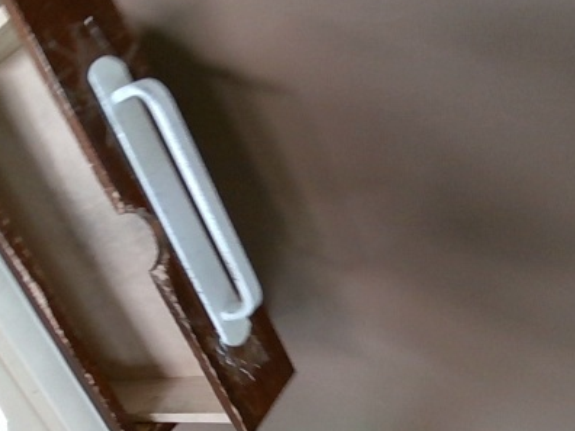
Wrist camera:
Q: What is the depth value of the surface at (294, 166) in cm?
A: 50.9
Q: Say whether the surface at (267, 160) is located less than 80cm from the camera that shot this. (Y/N)
A: Y
Q: What distance is the surface at (485, 212) from the camera at in cm?
A: 44.2
Q: Compute the depth of the surface at (574, 347) in camera coordinates. (in cm)
A: 45.6
